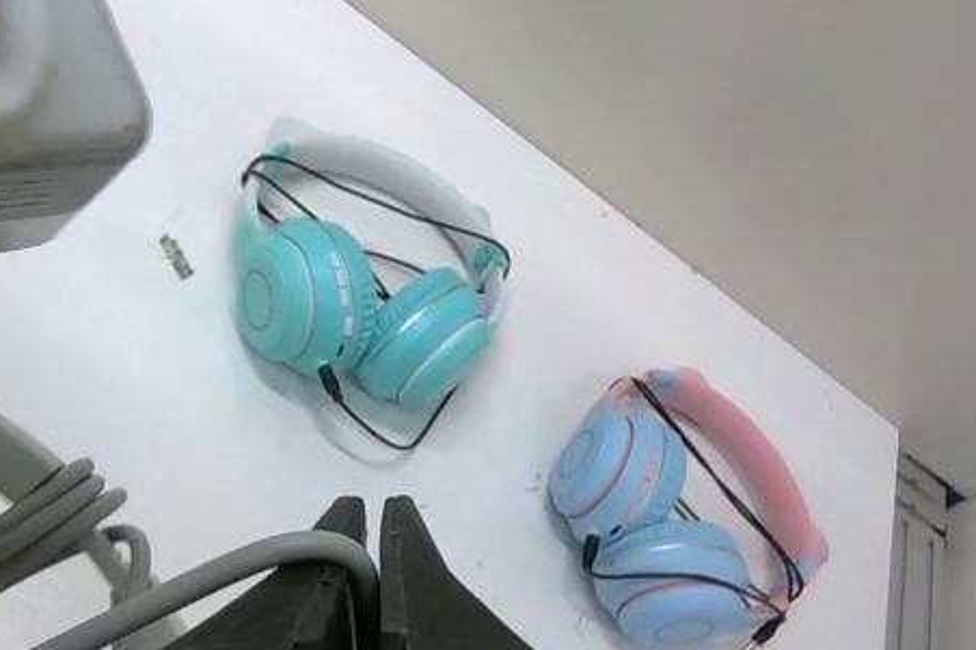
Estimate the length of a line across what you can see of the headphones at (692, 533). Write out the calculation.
Actual size ≈ 17.0 cm
Endpoints: (618, 383), (743, 634)
Size in the image = √((743 - 618)² + (634 - 383)²) = 280 px
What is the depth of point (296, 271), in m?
0.439
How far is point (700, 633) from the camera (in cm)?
47.5
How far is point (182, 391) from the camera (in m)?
0.458
